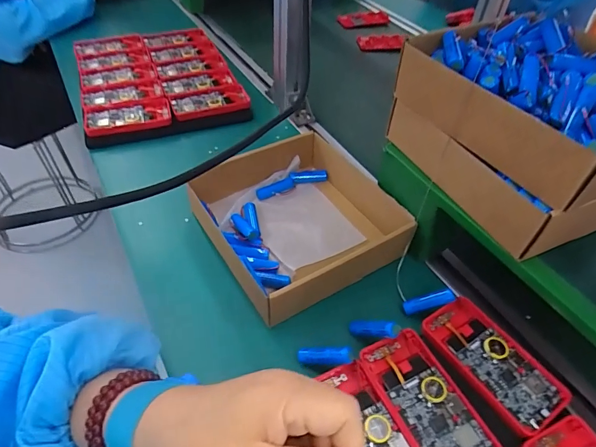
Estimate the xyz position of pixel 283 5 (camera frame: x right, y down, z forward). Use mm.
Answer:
(-21, -305, 569)

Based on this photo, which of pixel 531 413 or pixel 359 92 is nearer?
pixel 531 413

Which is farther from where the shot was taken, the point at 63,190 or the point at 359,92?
the point at 63,190

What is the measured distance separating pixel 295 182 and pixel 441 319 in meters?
0.252

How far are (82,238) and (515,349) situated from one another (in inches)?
54.21

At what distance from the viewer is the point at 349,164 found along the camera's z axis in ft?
1.722

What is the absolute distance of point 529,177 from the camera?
0.311 meters

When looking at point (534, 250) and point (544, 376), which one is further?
point (544, 376)

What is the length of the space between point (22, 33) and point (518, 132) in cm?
91.4

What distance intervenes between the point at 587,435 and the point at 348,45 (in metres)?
0.947

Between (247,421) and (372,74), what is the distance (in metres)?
1.090

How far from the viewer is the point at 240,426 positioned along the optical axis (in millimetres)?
202

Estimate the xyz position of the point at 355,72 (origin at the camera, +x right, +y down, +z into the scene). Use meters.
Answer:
(0.159, -0.417, 1.121)

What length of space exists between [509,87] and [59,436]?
42.9 centimetres

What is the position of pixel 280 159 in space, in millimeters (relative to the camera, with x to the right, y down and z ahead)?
(-23, -85, 538)

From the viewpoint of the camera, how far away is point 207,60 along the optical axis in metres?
0.732

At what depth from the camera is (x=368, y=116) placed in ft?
4.064

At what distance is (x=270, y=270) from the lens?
1.443 ft

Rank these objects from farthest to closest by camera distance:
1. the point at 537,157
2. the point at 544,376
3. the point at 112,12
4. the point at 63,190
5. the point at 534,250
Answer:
the point at 63,190
the point at 112,12
the point at 544,376
the point at 534,250
the point at 537,157

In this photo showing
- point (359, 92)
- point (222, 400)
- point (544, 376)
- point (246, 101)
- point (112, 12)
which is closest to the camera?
point (222, 400)

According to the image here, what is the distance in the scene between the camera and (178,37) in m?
0.793

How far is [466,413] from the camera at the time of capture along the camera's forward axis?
1.110 feet

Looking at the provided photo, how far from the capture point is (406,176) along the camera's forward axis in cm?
43.8
